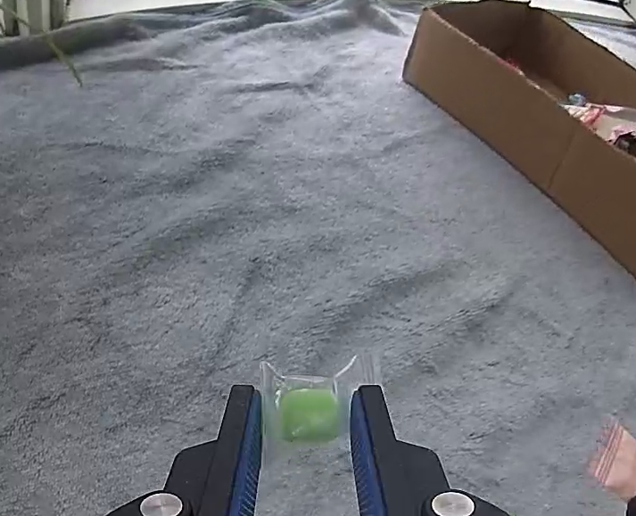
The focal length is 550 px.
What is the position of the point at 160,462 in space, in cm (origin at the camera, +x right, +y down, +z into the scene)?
(-5.6, 7.3, 18.0)

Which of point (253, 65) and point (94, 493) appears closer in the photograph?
point (94, 493)

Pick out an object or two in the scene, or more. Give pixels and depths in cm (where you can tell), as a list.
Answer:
- clear-wrapped green candy [309, 415]
- pink packet [621, 458]: 13.4 cm
- cardboard box [505, 106]: 33.3 cm

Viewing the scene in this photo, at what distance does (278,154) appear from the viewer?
309 millimetres

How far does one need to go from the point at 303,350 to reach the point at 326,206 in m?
0.09

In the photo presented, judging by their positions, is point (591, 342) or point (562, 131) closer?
point (591, 342)

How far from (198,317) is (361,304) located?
0.236ft

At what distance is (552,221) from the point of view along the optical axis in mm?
321

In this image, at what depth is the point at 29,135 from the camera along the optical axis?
11.10 inches

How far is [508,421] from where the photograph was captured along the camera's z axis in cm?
21.6

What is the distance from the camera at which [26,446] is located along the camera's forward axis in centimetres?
17.0

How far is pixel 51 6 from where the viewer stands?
345mm

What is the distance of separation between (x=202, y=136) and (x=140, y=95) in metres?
0.06

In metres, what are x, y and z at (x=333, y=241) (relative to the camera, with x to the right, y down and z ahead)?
(0.007, -0.008, 0.270)

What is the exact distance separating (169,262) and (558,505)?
19.9 centimetres

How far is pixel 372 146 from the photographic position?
0.33m

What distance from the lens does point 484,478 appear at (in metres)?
0.20

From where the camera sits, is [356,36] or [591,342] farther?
[356,36]
